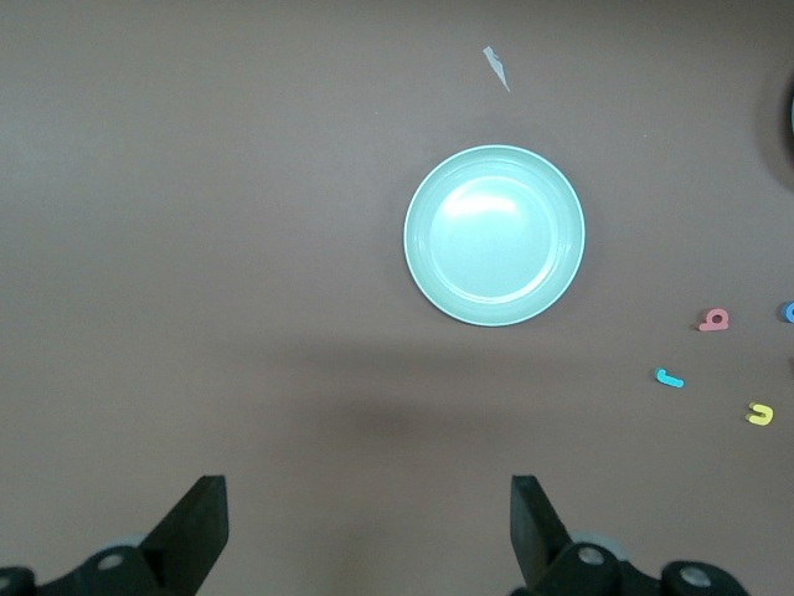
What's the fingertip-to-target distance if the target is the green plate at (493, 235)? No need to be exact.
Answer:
about 42 centimetres
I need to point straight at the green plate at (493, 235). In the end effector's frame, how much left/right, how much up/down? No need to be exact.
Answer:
right 11 centimetres; up 11 centimetres
